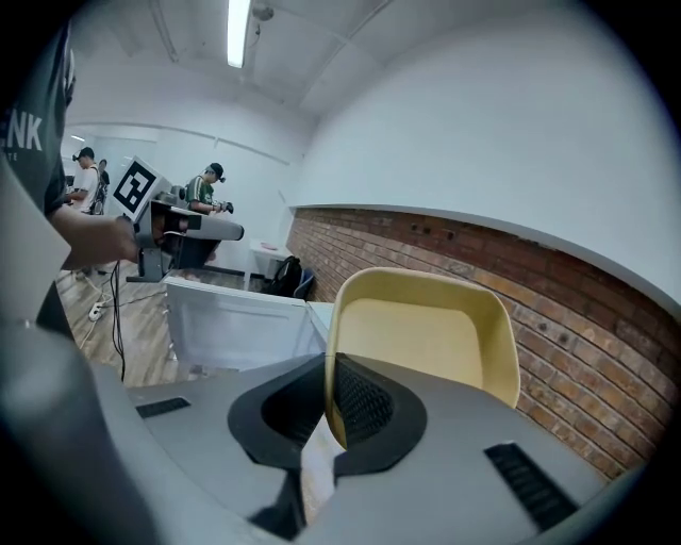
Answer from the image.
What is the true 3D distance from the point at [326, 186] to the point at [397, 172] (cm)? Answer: 83.7
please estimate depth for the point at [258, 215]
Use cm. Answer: 239.7
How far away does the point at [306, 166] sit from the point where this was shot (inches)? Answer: 81.2
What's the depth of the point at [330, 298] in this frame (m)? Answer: 1.269
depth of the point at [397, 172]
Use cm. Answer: 71.1
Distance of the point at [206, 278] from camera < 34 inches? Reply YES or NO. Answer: NO
